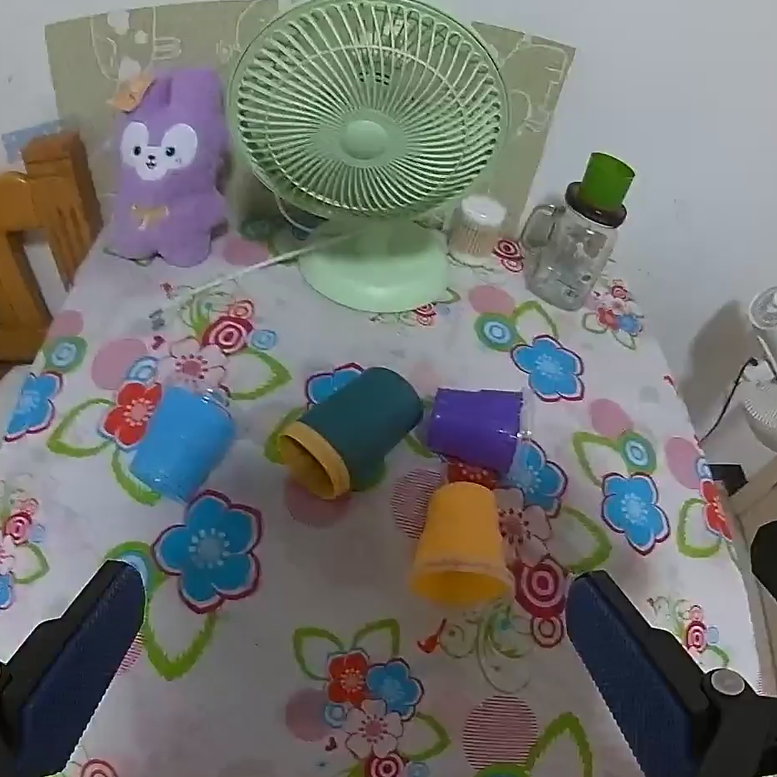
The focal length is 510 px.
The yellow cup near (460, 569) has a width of 6.2 centimeters.
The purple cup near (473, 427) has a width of 7.3 centimeters.
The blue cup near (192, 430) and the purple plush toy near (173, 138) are 33.2 centimeters apart.
